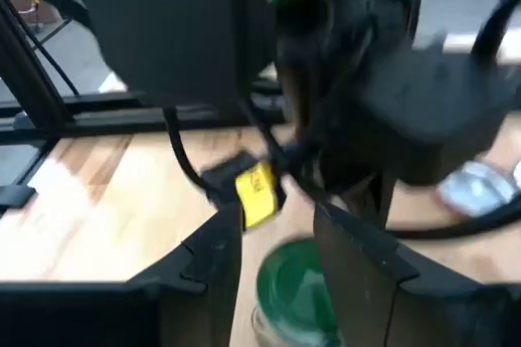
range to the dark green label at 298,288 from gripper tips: 3 cm.
